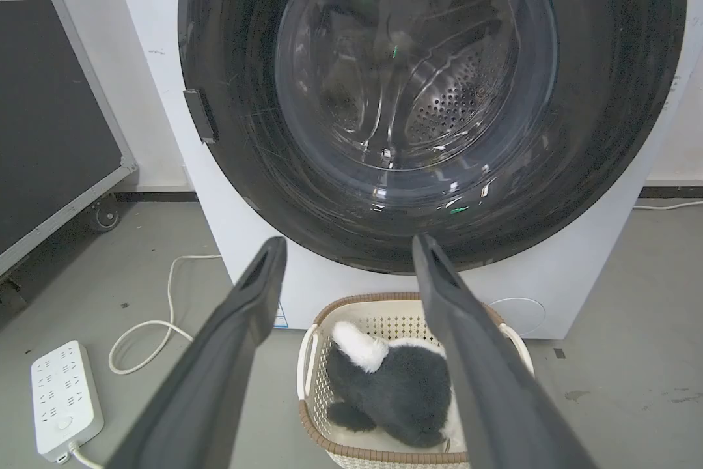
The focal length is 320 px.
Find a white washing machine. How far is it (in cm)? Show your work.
Location: (457, 119)
Edges: (187, 169), (649, 169)
Size in the image = 649 - 187 = 462 px
Actual size ≈ 58.6 cm
Depth = focal length * actual size / size in the image = 320 * 58.6 / 462 = 40.6 cm
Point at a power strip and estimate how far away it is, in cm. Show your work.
Location: (67, 408)
Edges: (34, 409), (96, 395)
Size in the image = sqrt((96 - 34)^2 + (409 - 395)^2) = 64 px
Actual size ≈ 11.2 cm
Depth = focal length * actual size / size in the image = 320 * 11.2 / 64 = 56.0 cm
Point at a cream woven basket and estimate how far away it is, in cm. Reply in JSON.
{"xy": [385, 313], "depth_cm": 53.8}
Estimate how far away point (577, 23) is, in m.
0.287
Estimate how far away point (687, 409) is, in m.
0.480
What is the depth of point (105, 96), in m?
0.957
